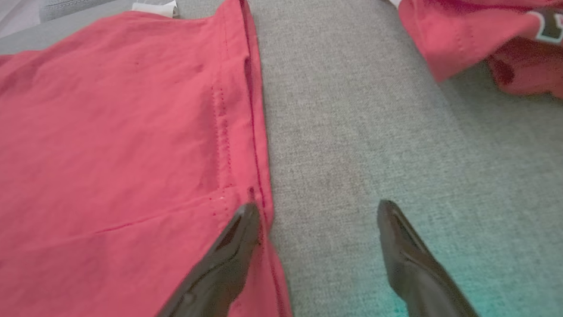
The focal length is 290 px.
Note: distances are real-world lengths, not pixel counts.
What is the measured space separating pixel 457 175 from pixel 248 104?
97 mm

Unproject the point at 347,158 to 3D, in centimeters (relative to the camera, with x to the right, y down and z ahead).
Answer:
(2.8, 0.0, 12.3)

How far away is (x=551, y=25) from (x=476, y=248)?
0.082m

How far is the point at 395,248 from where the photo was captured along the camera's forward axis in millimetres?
77

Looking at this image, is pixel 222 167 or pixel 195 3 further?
pixel 195 3

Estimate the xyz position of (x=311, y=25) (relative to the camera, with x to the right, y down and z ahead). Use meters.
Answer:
(0.019, -0.084, 0.192)

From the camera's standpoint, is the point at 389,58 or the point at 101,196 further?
the point at 389,58

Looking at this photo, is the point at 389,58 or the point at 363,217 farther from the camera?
the point at 389,58

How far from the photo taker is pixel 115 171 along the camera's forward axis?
0.464 feet

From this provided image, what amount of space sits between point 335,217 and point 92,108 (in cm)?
14.4

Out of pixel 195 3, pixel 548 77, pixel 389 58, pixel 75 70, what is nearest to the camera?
pixel 548 77

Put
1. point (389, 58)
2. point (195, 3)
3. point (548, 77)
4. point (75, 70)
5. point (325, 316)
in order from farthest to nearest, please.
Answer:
point (195, 3)
point (75, 70)
point (389, 58)
point (548, 77)
point (325, 316)

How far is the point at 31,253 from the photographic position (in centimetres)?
12.3

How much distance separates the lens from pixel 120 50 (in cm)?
18.8

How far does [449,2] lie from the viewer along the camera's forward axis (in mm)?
113

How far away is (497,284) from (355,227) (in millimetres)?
50

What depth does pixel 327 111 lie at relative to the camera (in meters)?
0.141

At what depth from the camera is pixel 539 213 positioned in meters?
0.094

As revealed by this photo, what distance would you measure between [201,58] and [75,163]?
84mm

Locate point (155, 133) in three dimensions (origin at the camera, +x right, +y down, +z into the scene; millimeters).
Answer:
(-59, -12, 148)

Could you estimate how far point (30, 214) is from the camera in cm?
13.5

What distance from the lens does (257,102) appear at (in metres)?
0.147

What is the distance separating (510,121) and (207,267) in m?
0.135
